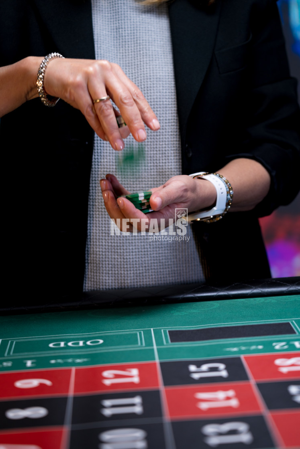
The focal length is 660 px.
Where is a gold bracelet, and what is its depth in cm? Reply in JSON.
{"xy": [41, 79], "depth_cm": 73.1}
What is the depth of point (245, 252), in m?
0.937
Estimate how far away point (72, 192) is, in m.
0.864
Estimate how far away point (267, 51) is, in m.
0.916
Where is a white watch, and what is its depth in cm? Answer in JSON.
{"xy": [219, 197], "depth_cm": 82.5}
